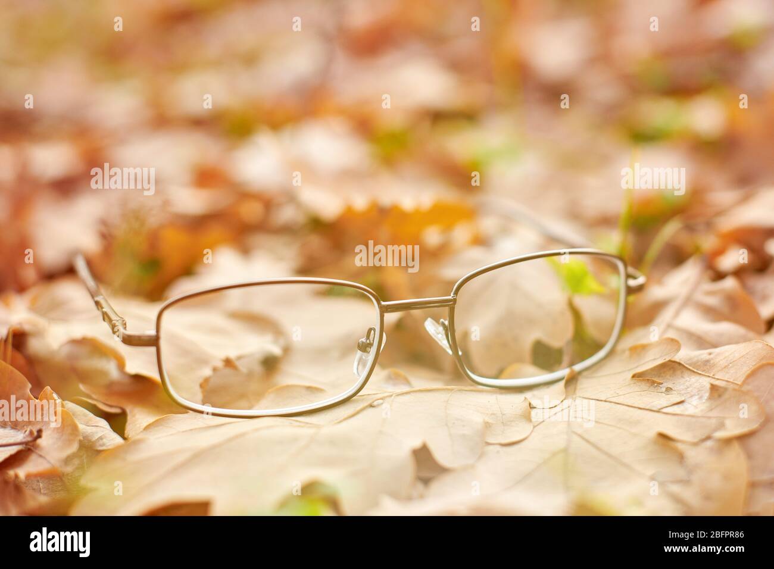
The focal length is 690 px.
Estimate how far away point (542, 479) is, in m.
0.13
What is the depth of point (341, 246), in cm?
22.5
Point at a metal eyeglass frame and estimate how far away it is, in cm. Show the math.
Pixel: (383, 306)
Edge pixels: (124, 341), (642, 287)
Span in the image = √((642 - 124)² + (341 - 287)²) = 521 px
True span ≈ 12.5 cm
Distance = focal length · true span / span in the image = 690 · 12.5 / 521 = 16.6 cm
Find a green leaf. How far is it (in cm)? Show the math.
Pixel: (577, 276)
Edge pixels: (548, 258), (603, 293)
Span in the image = √((603 - 548)² + (293 - 258)²) = 65 px
True span ≈ 1.7 cm
Distance = focal length · true span / span in the image = 690 · 1.7 / 65 = 18.0 cm
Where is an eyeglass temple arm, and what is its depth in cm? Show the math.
Pixel: (552, 233)
Edge pixels: (481, 199), (644, 283)
Span in the image = √((644 - 481)² + (283 - 199)²) = 183 px
True span ≈ 5.9 cm
Distance = focal length · true span / span in the image = 690 · 5.9 / 183 = 22.2 cm
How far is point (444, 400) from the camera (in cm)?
15.0
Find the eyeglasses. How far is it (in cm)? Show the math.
Pixel: (349, 332)
Edge pixels: (121, 340), (643, 285)
Span in the image = √((643 - 121)² + (340 - 285)²) = 525 px
True span ≈ 13.0 cm
Distance = focal length · true span / span in the image = 690 · 13.0 / 525 = 17.1 cm
